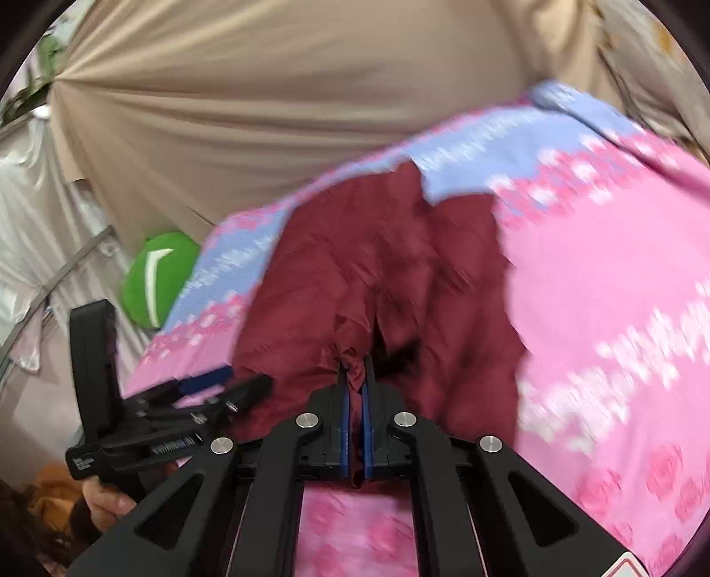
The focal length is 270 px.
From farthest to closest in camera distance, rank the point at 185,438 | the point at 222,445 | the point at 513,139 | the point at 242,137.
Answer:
the point at 242,137 > the point at 513,139 > the point at 185,438 > the point at 222,445

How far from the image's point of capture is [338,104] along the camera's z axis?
0.482 m

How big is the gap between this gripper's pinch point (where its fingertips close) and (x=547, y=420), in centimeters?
13.5

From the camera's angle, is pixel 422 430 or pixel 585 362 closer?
pixel 422 430

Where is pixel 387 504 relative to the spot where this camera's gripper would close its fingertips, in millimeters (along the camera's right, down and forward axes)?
(22, 113, 30)

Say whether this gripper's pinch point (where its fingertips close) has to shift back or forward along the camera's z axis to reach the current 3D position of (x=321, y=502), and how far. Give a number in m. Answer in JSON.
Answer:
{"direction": "forward", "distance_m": 0.054}

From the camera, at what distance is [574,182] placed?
0.258 m

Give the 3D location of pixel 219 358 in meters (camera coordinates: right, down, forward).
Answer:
(-0.233, 0.100, 0.423)

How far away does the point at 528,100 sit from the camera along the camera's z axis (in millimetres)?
386

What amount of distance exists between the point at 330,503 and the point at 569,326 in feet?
0.790

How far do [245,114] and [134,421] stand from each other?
629 mm

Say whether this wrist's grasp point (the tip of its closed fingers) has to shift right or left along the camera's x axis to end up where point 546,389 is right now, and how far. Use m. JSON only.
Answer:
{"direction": "right", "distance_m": 0.134}

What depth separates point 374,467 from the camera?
2.54 inches

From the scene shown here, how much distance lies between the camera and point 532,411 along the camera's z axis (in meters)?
0.149

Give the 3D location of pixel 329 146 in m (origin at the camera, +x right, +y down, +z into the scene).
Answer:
(-0.062, -0.361, 0.575)

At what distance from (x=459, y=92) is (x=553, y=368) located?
0.579 m

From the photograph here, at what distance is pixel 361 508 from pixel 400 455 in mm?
155

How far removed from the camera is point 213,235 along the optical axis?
75.1cm

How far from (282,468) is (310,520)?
0.183 m

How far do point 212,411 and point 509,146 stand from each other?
521 millimetres

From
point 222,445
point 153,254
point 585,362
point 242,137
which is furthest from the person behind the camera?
point 153,254

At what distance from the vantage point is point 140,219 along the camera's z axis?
751 millimetres

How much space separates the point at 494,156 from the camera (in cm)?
37.0

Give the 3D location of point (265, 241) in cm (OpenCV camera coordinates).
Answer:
(-23.3, -15.0, 67.0)

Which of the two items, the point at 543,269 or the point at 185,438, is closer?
the point at 185,438

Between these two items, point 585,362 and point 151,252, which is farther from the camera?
point 151,252

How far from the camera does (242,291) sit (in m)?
0.571
